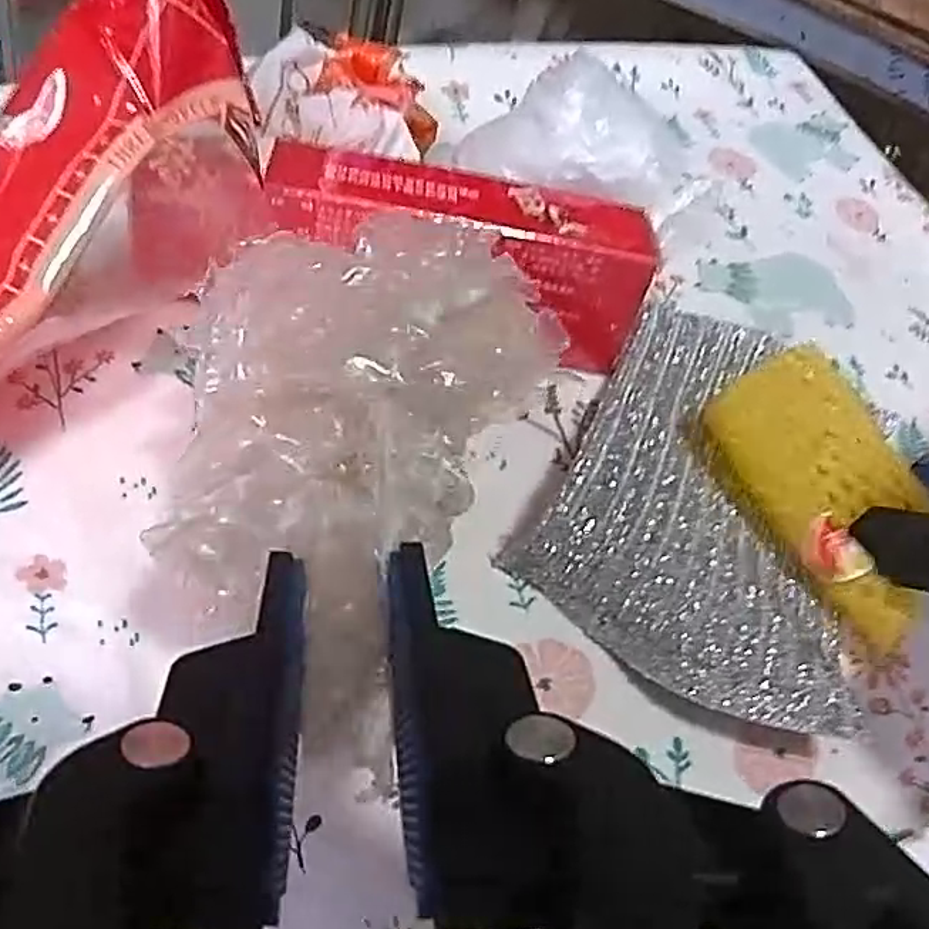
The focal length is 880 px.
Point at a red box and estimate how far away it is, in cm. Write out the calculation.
Position in the image: (586, 255)
Edge pixels: (325, 149), (639, 306)
Size in pixels = √((639 - 325)² + (306 - 149)²) = 351 px
Actual size ≈ 9.2 cm
Depth = focal length × actual size / size in pixels = 880 × 9.2 / 351 = 23.1 cm
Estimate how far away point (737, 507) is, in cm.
19.3
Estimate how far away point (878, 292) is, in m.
0.287
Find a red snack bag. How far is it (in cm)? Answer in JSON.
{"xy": [113, 184], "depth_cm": 15.6}
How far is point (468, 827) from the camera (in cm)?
7.1
